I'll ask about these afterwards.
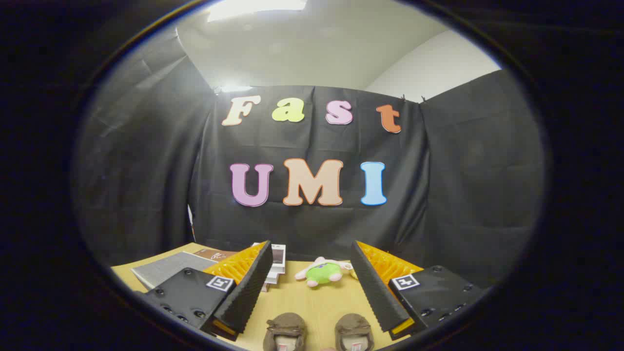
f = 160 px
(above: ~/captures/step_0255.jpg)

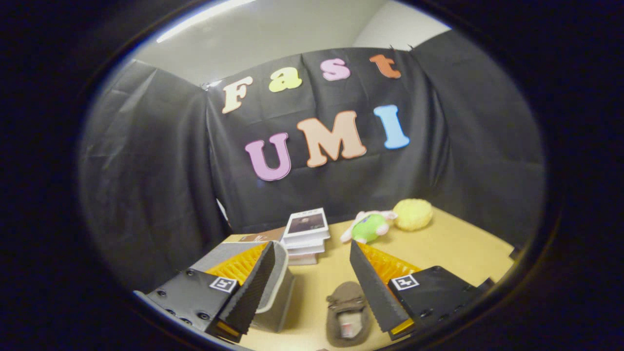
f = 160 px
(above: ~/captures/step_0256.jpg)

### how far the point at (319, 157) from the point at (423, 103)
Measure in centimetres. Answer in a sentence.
Going straight from the point at (319, 157) to the point at (423, 103) covers 85.3 cm.

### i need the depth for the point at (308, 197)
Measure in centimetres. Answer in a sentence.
The distance from the camera to the point at (308, 197) is 102.6 cm.

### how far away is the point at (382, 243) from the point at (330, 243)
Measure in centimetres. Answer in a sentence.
The point at (382, 243) lies at a distance from the point at (330, 243) of about 21.0 cm.

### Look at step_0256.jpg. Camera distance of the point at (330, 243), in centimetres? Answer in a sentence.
The distance between the camera and the point at (330, 243) comes out to 60.8 cm.

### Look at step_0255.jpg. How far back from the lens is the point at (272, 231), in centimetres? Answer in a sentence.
The distance between the lens and the point at (272, 231) is 97.6 cm.

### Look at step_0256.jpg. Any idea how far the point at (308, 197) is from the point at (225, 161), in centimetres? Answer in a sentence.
The vector from the point at (308, 197) to the point at (225, 161) has a length of 67.3 cm.

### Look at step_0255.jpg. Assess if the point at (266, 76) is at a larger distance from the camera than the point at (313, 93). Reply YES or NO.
YES

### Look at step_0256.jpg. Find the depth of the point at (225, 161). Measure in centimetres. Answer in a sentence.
Seen from the camera, the point at (225, 161) lies at a depth of 102.0 cm.

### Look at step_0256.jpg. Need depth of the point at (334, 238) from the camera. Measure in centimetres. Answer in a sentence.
The range from the camera to the point at (334, 238) is 63.8 cm.

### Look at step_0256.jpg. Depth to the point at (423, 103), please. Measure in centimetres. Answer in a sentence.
The depth of the point at (423, 103) is 77.4 cm.

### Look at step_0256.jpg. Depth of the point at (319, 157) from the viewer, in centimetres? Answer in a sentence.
The estimated depth of the point at (319, 157) from the camera is 97.0 cm.

